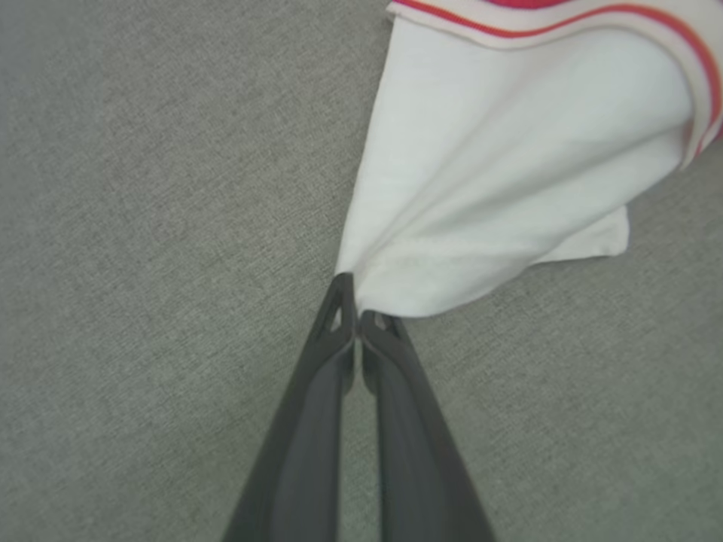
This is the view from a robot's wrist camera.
Checking: how far is the spot at 582,518 from my camera right now, in millimeters? Roughly is fine. Format: JSON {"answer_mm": 135}
Length of the straight line joining the spot at 614,204 and the spot at 17,269, in millimeters? Roughly is fine. Format: JSON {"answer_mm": 229}
In this photo, does the spot at 17,269 lie less than 200 mm from the point the shot was taken from? Format: JSON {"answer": true}
How far away does the spot at 95,33 sit from the point where this was shot, in millimeters? Roughly is fine. Format: JSON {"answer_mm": 150}
Roughly how far is the spot at 389,193 from the spot at 466,215 in the actual scene, in millimeters? Roughly is fine. Format: JSON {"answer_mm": 29}
What's the depth to the spot at 466,215, in millimeters? Roughly is fine. Format: JSON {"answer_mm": 119}
Could you estimate how far the spot at 614,204 is from the camera, in millimeters? Roughly is fine. Format: JSON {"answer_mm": 127}
